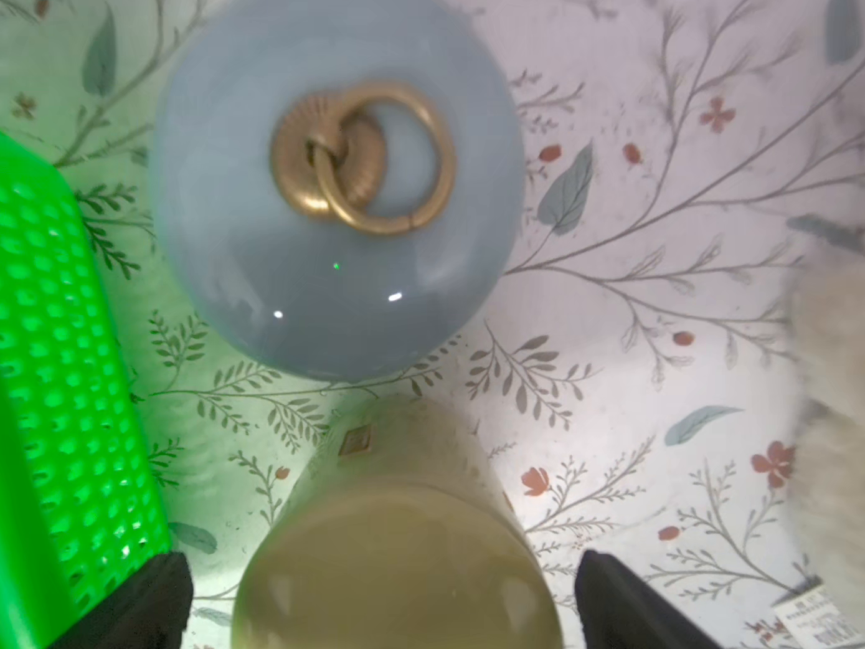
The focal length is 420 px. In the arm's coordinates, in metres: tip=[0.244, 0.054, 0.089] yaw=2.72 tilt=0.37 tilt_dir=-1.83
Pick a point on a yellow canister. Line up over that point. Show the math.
Yellow canister: pixel (398, 597)
Where the gripper would land: (385, 580)
Offset right in the image ≈ 0.004 m
Offset up in the image ≈ 0.002 m
Image right, in the arm's axes = (cos(yaw), sin(yaw)) = (cos(2.72), sin(2.72)) = (-0.912, 0.409)
Image up, in the arm's axes = (-sin(yaw), cos(yaw)) = (-0.409, -0.912)
Move = offset right × image right + offset up × image up = 0.004 × (-0.912, 0.409) + 0.002 × (-0.409, -0.912) = (-0.004, 0.000) m
New position = tip + move = (0.244, 0.054) + (-0.004, 0.000) = (0.240, 0.054) m
Length of the move = √((-0.004)² + 0.000²) = 0.004 m
Lined up already (within 0.02 m)? 0.004 < 0.02, so yes
